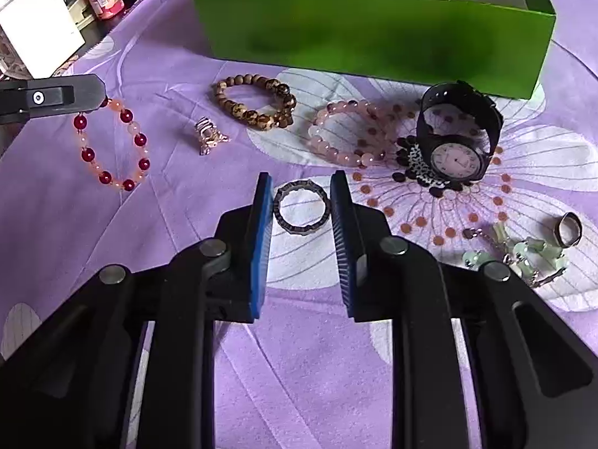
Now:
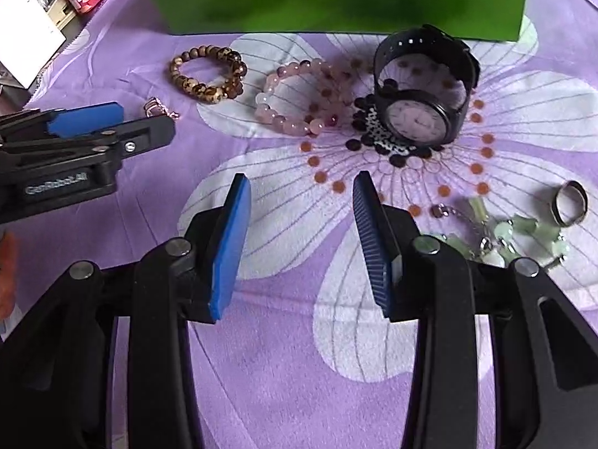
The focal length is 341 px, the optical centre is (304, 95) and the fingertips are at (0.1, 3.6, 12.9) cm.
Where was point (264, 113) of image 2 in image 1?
[317, 145]
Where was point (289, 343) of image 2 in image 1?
[349, 343]
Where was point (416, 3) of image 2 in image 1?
[445, 59]
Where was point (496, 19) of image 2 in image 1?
[513, 80]
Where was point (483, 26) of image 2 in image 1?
[501, 84]
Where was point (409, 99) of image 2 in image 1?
[455, 143]
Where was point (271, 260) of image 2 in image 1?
[330, 273]
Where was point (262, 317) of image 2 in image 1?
[323, 323]
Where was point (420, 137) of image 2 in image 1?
[455, 174]
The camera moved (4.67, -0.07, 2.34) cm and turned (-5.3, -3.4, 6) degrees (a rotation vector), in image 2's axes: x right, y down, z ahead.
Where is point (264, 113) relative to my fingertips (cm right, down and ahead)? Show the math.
In image 1: (317, 145)
Lens distortion: small
Corrected for the turn = (317, 145) rotated by (5.3, 3.4, -6) degrees = (341, 111)
Parallax in x = 341 − 264 = 77 px
Pixels from centre = 341 − 304 = 37 px
Depth = (focal length × move right − pixels from centre × move ahead) ÷ parallax = (341 × 4.67 − 37 × 2.34) ÷ 77 = (1592.47 − 86.58) ÷ 77 = 1505.89 ÷ 77 = 19.6 cm
Right of the camera = (x − centre x) × depth ÷ focal length = (264 − 304) × 19.6 ÷ 341 = -2.3 cm
Down from the camera = (y − centre y) × depth ÷ focal length = (113 − 95) × 19.6 ÷ 341 = 1.0 cm
Offset = (right, down, depth) − fingertips = (-2.3, 1.0, 19.6) − (0.1, 3.6, 12.9) = (-2.4, -2.6, 6.7) cm
Between the fingers? no
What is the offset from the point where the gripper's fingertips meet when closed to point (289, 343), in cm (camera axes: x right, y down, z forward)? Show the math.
In image 1: (349, 343)
Lens distortion: too large to triangulate
Depth by eye ≈ 11.4 cm
Right of the camera ≈ -0.6 cm
Down from the camera ≈ 10.3 cm
Offset = (right, down, depth) − fingertips = (-0.6, 10.3, 11.4) − (0.1, 3.6, 12.9) = (-0.7, 6.7, -1.5) cm
Between the fingers? no
